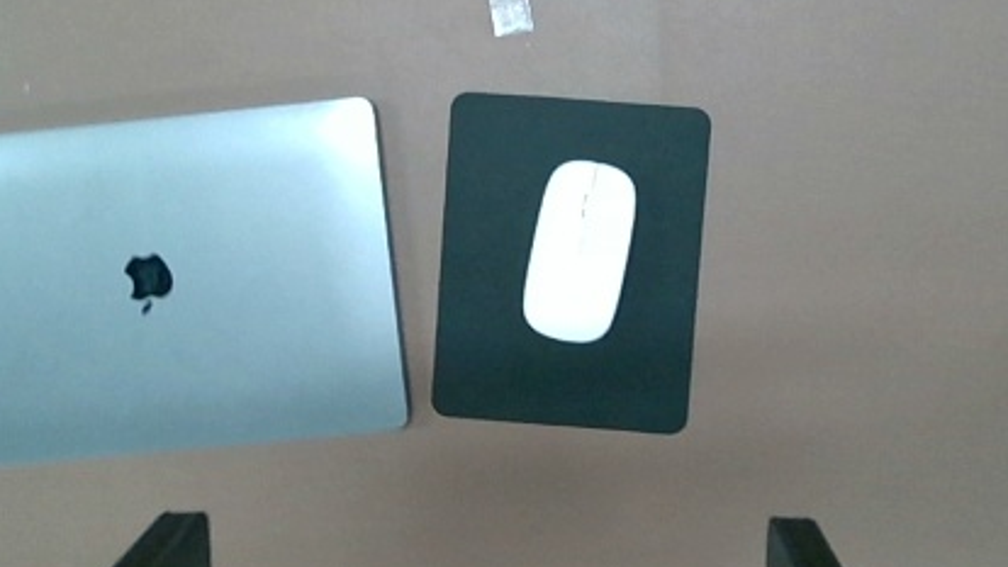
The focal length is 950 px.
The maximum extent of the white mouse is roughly 11 cm.
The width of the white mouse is 6 cm.
